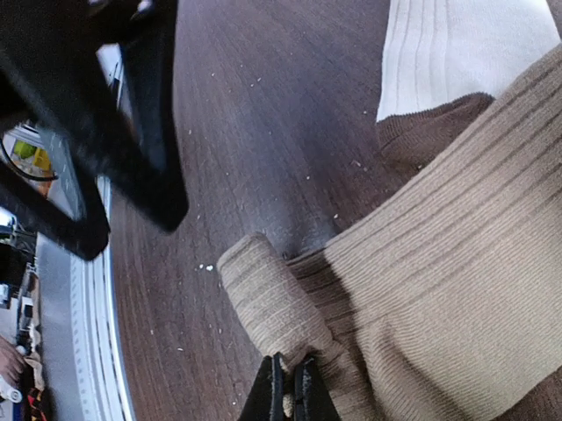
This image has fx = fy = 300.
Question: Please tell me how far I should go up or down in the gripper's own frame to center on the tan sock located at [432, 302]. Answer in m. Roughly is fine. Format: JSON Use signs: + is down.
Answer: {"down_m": -0.03}

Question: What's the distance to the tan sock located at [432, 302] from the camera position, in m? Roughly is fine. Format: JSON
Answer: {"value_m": 0.08}

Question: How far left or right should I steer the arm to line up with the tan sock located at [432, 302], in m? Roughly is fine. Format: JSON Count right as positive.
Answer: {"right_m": 0.04}

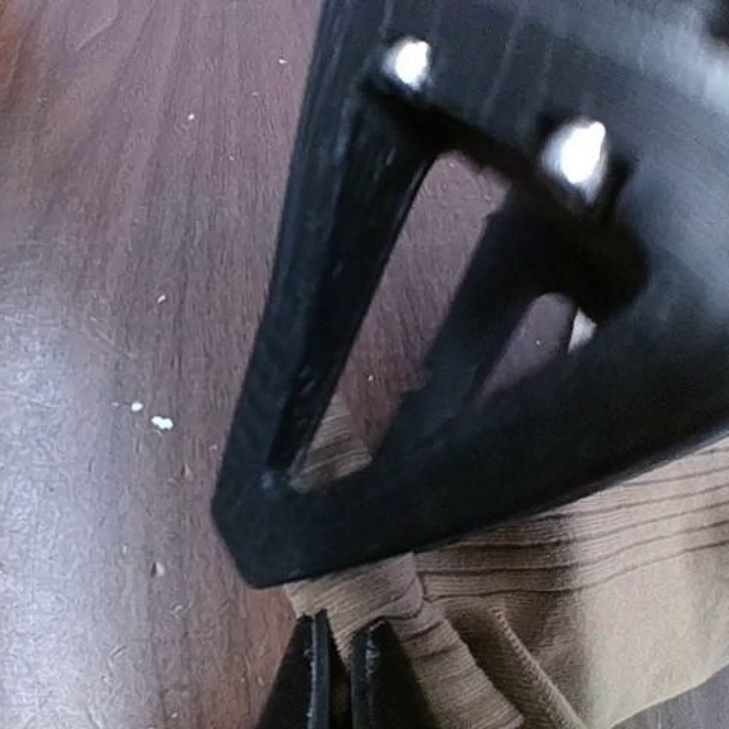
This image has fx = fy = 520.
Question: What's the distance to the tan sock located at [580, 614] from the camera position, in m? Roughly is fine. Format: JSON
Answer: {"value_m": 0.11}

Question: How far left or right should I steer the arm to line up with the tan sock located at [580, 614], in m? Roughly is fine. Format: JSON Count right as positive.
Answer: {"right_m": 0.06}

